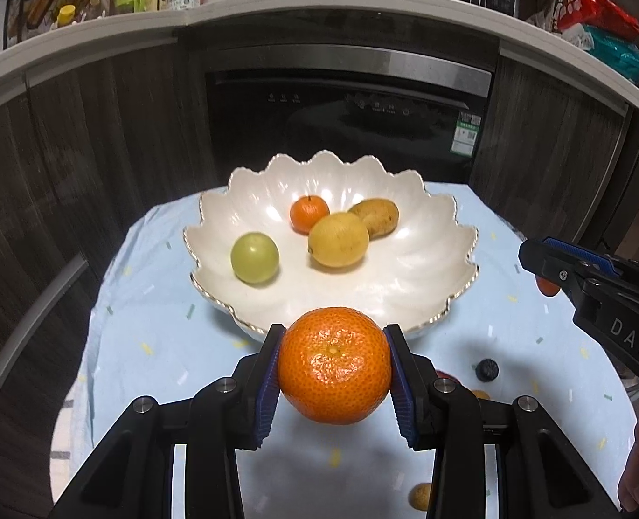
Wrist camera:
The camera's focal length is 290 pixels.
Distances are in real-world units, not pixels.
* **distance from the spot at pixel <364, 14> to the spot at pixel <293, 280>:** 18.3 inches
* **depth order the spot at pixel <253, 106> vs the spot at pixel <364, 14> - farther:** The spot at pixel <253, 106>
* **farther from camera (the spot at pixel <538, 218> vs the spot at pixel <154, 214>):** The spot at pixel <538, 218>
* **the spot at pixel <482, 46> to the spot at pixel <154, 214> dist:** 23.7 inches
